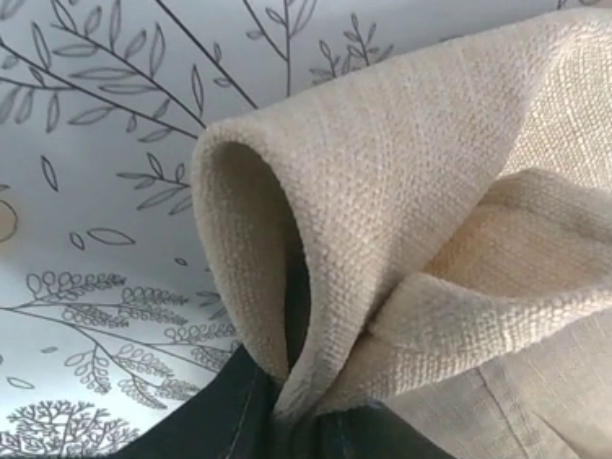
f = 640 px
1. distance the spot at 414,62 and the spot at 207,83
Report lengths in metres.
0.035 metres
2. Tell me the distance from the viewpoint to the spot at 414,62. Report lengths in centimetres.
It's about 11.1 centimetres away.
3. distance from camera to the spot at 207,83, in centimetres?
Somewhere near 10.9 centimetres.
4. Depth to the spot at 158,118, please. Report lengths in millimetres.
Estimated at 110 millimetres.
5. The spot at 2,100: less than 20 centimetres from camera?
yes
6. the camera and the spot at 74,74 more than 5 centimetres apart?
yes
